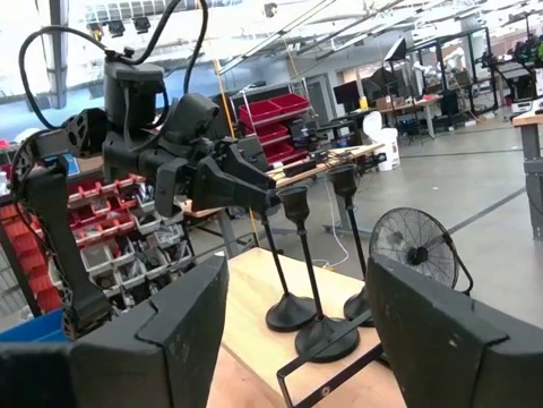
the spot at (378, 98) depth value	5321 mm
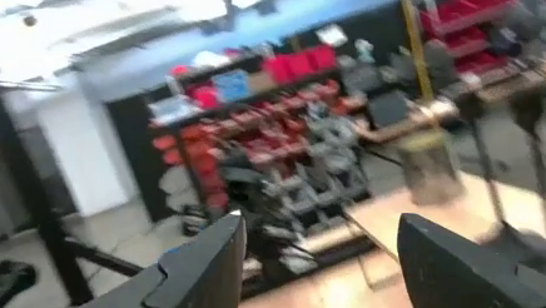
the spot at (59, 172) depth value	4911 mm
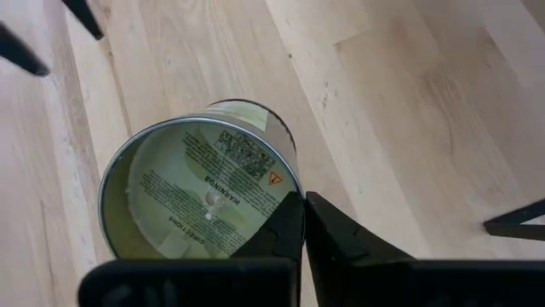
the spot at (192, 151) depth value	115 mm
